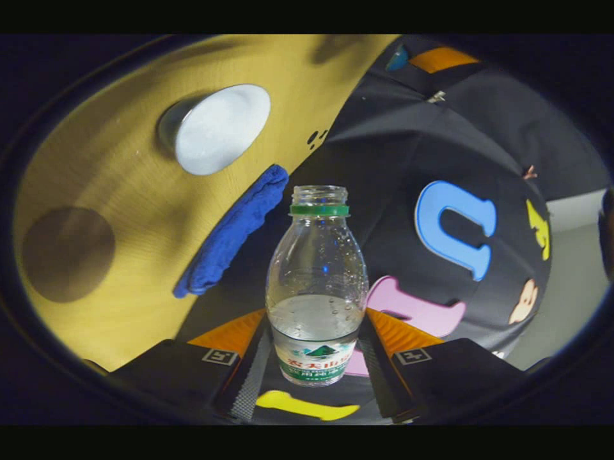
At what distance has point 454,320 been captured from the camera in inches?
15.32

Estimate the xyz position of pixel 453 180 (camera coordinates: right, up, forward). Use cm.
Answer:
(42.7, 17.0, 47.0)

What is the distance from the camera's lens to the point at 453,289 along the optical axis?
0.414 m

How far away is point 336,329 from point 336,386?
430 millimetres

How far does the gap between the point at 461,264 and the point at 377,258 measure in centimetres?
26.2

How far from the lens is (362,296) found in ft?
0.346

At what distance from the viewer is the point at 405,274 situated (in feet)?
1.417

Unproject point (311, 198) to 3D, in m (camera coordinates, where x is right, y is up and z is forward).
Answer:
(0.002, 0.018, 0.101)

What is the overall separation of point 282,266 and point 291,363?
8.2cm

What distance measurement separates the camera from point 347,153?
0.521 m

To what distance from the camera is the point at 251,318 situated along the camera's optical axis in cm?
11.9

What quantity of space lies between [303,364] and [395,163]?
1.834 feet

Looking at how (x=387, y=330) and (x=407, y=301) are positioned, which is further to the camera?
(x=407, y=301)

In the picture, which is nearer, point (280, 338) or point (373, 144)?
point (280, 338)

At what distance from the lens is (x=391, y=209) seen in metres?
0.491

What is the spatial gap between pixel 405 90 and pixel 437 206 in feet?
1.300

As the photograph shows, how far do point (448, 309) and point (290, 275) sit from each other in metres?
0.522

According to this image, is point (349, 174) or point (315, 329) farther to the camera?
point (349, 174)

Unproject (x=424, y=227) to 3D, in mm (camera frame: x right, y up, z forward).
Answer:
(304, 10, 466)

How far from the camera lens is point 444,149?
1.477ft

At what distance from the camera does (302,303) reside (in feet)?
0.322
